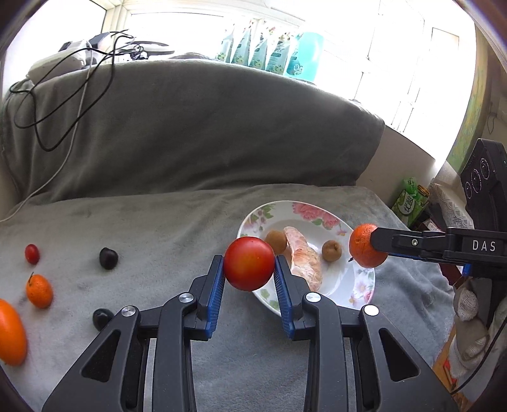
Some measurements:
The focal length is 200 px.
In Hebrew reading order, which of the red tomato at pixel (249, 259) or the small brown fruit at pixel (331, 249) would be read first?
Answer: the small brown fruit
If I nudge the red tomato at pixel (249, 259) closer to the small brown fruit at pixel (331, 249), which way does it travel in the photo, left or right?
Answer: right
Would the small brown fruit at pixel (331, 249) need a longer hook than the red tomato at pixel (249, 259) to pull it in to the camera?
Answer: yes
